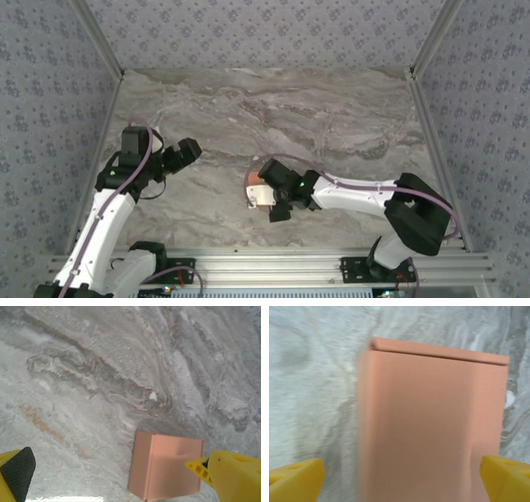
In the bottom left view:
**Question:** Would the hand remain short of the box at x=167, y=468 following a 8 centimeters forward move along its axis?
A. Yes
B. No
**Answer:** A

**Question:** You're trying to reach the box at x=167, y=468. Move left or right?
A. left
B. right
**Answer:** B

